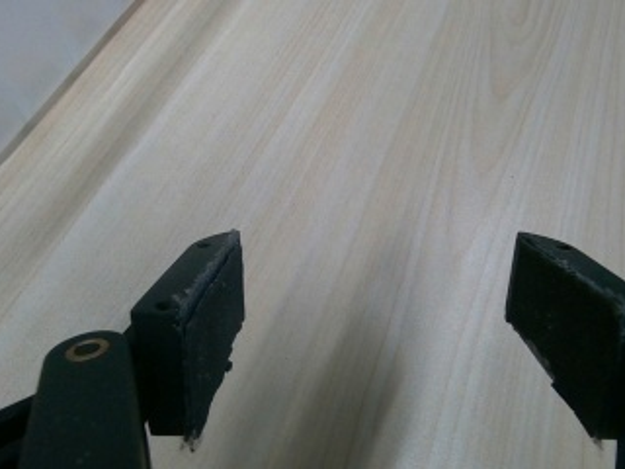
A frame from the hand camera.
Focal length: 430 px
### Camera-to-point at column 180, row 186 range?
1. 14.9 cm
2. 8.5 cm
1

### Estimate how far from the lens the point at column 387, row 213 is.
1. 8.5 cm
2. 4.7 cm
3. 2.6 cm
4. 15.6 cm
4

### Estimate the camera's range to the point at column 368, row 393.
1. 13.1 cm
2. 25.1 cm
1

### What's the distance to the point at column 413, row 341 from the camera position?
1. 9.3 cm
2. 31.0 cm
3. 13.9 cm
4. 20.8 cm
3

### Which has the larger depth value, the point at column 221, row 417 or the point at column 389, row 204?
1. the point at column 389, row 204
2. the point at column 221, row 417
1

